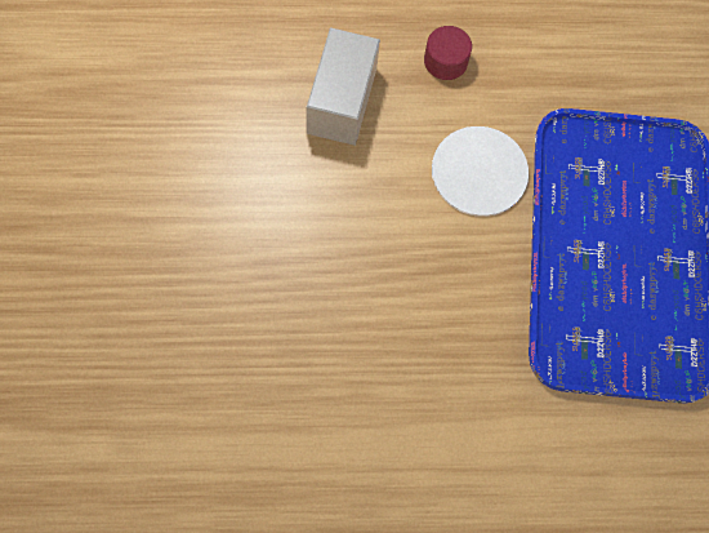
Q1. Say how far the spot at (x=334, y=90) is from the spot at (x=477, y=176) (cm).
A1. 15.4

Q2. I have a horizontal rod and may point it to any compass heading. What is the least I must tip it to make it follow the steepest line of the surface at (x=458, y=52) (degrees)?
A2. 0

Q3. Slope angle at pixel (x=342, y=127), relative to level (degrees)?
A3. 90

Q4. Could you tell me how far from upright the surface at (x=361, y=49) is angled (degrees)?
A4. 90

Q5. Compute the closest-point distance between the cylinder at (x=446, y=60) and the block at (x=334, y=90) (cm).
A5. 4.6

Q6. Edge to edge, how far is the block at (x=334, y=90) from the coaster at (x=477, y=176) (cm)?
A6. 7.2

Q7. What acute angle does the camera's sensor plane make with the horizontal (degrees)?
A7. 19

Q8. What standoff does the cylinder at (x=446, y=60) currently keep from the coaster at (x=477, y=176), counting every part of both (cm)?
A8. 5.3

